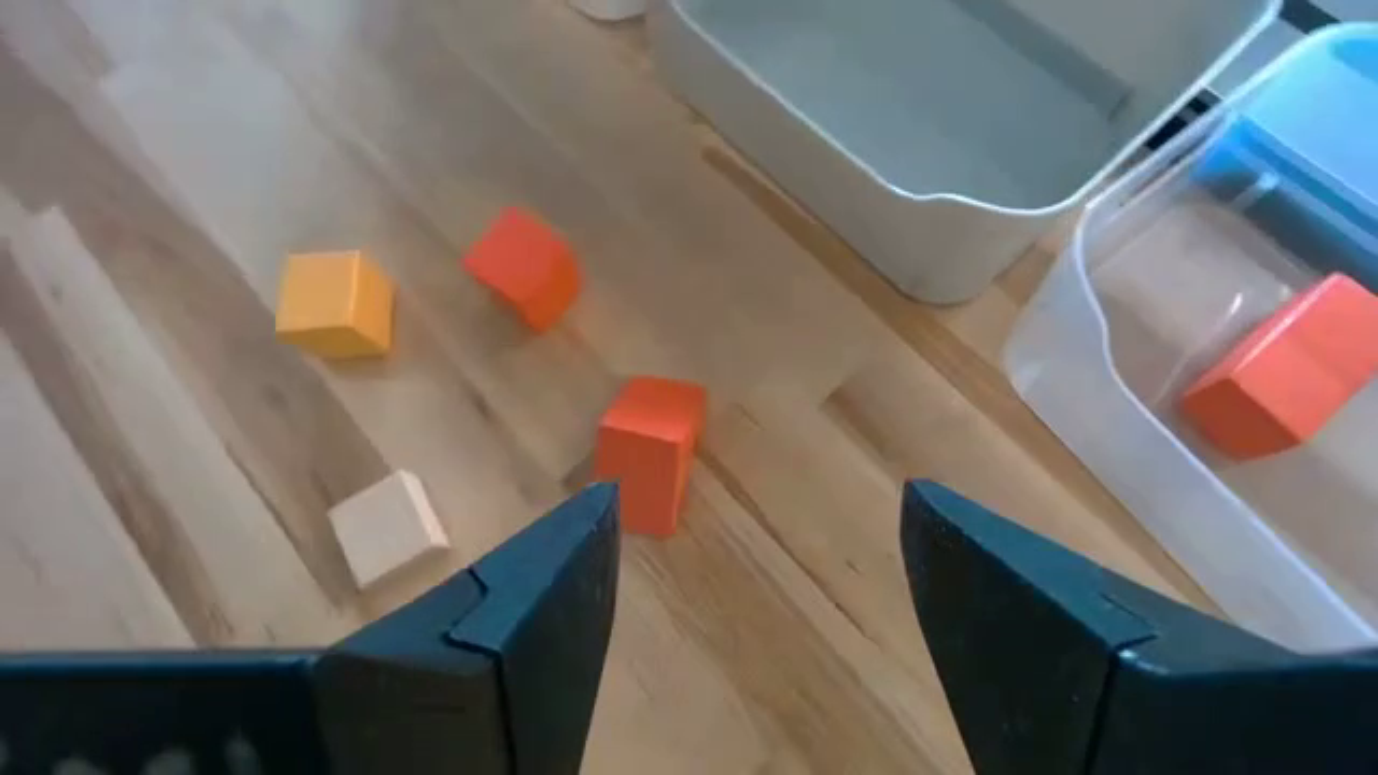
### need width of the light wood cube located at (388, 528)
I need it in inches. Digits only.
1.3

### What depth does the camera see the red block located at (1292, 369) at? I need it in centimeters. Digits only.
22.6

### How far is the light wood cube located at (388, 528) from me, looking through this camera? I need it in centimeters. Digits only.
24.3

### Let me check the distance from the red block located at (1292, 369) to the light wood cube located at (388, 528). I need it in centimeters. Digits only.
30.8

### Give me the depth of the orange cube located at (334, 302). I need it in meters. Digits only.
0.252

